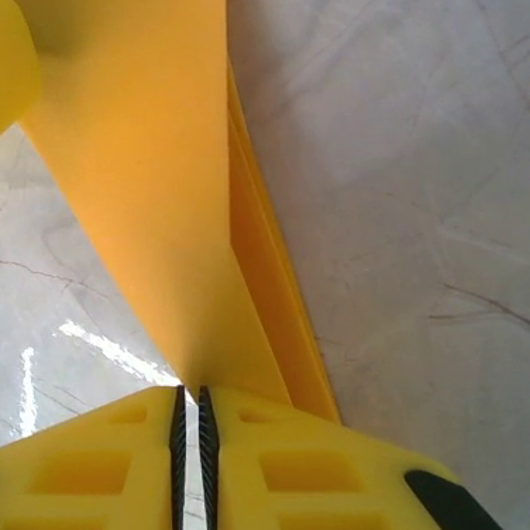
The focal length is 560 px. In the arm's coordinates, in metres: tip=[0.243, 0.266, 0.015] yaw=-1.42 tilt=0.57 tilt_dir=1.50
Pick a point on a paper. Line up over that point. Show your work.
Paper: pixel (136, 119)
Spot straight below the gripper: (207, 398)
Gap right in the picture ≈ -0.012 m
Gap up in the picture ≈ 0.048 m
Picture right, in the arm's axes = (cos(yaw), sin(yaw)) = (cos(-1.42), sin(-1.42)) = (0.150, -0.989)
Picture up, in the arm's axes = (-sin(yaw), cos(yaw)) = (0.989, 0.150)
Move = gap right · picture right + gap up · picture up = -0.012 · (0.150, -0.989) + 0.048 · (0.989, 0.150) = (0.046, 0.019) m
New position = tip + move = (0.243, 0.266) + (0.046, 0.019) = (0.289, 0.285) m
Length of the move = √(0.046² + 0.019²) = 0.050 m
Lined up before the move (within 0.02 m)? 0.050 ≥ 0.02, so no
